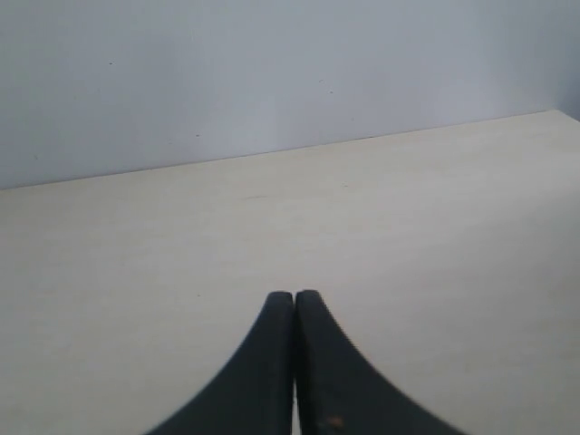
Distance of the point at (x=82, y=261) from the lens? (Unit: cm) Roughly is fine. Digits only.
50
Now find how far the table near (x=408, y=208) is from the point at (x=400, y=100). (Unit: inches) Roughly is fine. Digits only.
9
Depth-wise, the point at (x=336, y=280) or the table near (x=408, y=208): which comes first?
point at (x=336, y=280)
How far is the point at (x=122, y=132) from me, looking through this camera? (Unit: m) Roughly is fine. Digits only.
0.65
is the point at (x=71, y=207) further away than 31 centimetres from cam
Yes.
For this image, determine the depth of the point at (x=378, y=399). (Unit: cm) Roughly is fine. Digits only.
7
